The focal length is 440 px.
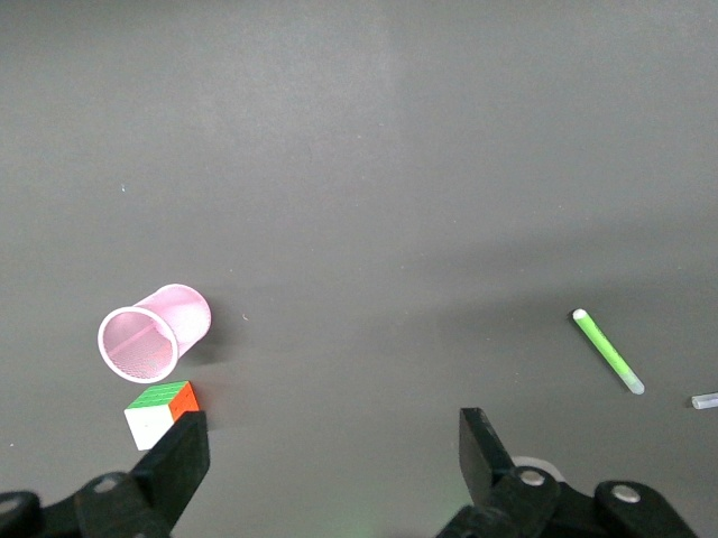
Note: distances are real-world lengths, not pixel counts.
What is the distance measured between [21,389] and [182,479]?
65.6cm

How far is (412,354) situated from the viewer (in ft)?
1.792

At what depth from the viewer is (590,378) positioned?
0.532 m

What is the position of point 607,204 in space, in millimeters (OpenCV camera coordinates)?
(270, -76, 475)

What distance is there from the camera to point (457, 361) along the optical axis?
543mm

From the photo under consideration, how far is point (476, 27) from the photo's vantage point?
17.27 inches

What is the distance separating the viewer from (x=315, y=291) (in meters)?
0.534

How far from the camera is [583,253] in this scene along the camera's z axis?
49.2cm

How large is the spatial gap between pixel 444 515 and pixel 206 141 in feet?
1.921

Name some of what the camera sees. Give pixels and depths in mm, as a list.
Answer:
- small colored cube (160, 410): 527 mm

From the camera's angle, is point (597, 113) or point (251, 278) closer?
point (597, 113)

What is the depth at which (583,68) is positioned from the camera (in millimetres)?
440

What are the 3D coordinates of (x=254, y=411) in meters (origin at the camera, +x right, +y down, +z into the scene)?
(-0.148, 0.188, 0.591)

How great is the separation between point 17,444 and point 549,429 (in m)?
0.761

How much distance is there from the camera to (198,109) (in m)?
0.486

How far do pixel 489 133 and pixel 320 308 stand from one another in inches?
11.05

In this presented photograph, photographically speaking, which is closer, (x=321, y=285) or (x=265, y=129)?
(x=265, y=129)
